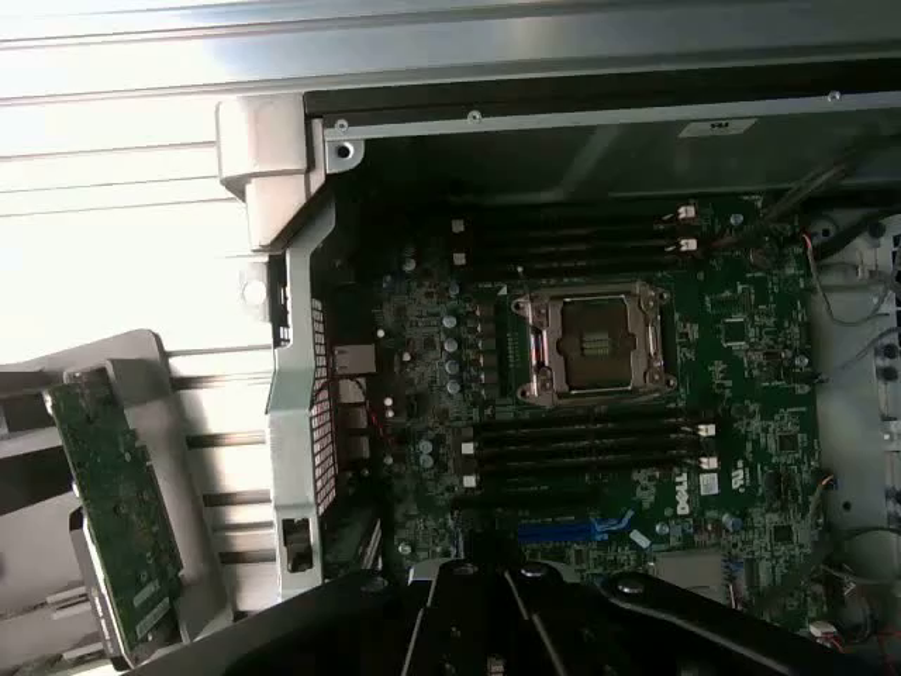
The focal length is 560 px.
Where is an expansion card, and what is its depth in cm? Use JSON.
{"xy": [120, 521], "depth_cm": 30.6}
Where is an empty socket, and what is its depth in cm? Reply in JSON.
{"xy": [591, 338], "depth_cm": 35.1}
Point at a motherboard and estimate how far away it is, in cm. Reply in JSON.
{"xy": [732, 338], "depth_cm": 35.5}
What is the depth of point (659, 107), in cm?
22.5
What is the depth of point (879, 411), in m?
0.356
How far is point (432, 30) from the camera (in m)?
0.370
